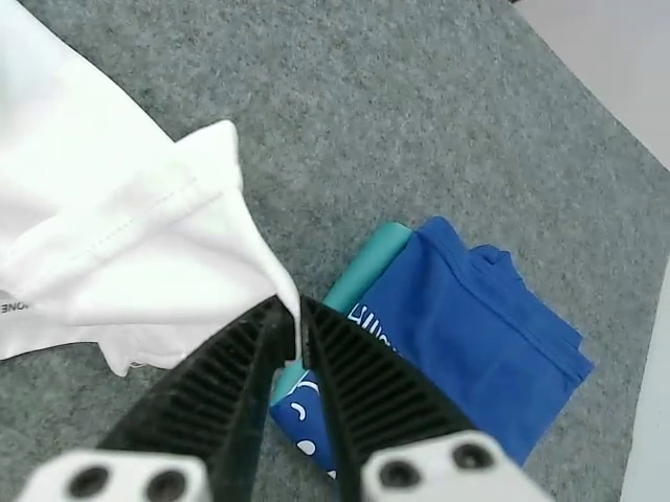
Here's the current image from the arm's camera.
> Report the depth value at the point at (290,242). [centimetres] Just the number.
30.2
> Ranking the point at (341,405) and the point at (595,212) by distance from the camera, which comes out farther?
point at (595,212)
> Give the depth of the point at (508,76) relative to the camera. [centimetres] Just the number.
41.6
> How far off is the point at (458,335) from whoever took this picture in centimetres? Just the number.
31.8
